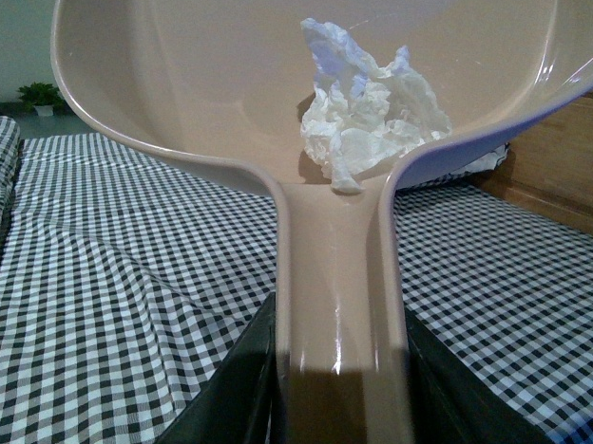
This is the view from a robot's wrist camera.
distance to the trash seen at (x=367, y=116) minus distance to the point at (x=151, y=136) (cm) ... -4
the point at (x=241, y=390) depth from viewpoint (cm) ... 7
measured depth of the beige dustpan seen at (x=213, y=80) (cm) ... 19
